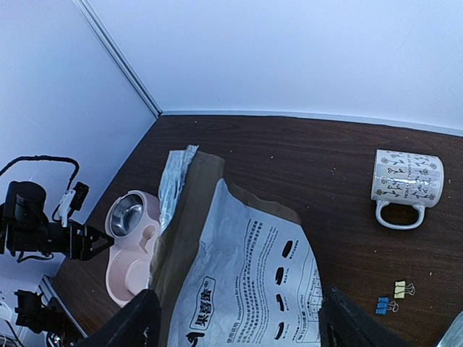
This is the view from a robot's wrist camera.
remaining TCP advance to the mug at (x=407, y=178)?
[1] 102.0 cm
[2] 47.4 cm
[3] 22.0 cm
[3] 22.0 cm
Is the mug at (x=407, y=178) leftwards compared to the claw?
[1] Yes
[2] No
[2] No
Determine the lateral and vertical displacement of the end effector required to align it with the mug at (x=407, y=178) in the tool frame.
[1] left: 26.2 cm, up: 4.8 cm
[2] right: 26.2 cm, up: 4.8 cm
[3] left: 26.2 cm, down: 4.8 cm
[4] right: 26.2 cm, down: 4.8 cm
[4] right: 26.2 cm, down: 4.8 cm
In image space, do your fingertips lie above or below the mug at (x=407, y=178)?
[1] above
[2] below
[2] below
